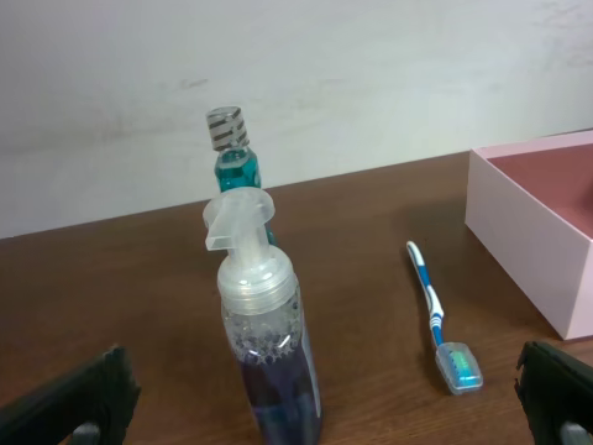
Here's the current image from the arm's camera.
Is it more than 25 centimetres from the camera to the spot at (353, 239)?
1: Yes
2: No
1
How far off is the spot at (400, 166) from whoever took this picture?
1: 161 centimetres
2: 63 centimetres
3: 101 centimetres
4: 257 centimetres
2
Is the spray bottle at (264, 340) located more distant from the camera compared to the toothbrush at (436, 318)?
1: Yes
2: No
2
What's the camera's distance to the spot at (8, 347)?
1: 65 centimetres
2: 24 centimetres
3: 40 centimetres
3
